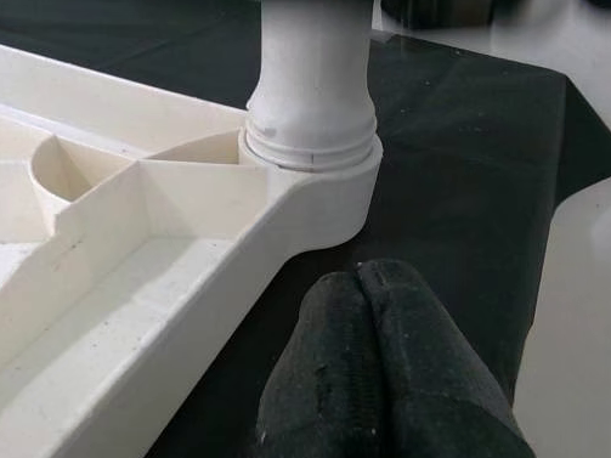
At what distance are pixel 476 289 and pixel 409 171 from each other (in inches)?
3.85

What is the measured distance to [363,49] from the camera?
19.7 cm

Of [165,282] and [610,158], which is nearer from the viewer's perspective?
[165,282]

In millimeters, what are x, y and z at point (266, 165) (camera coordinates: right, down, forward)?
(-16, -26, 208)

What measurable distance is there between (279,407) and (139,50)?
0.414 m

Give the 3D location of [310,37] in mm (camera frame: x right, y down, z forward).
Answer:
(2, -70, 182)

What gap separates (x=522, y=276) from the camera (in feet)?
0.737

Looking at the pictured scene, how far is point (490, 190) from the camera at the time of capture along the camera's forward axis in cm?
27.8

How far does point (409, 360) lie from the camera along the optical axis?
6.5cm

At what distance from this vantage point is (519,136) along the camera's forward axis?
335 mm

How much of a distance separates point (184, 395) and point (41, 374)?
48mm

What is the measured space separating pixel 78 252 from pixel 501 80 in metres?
0.360

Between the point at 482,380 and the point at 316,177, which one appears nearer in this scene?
the point at 482,380

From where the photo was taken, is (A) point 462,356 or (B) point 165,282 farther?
(B) point 165,282

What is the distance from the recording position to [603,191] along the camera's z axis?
465 mm

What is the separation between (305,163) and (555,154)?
205 mm

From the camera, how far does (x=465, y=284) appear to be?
0.708 ft

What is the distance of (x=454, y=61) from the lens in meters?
0.444

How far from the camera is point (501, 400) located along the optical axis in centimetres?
6.2

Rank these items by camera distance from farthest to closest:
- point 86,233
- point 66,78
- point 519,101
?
point 519,101
point 66,78
point 86,233

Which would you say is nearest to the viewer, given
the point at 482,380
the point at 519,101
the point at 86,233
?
the point at 482,380

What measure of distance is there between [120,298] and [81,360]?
2.9 cm

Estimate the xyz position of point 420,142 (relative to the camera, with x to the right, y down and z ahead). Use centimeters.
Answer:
(7.5, -5.6, 32.0)
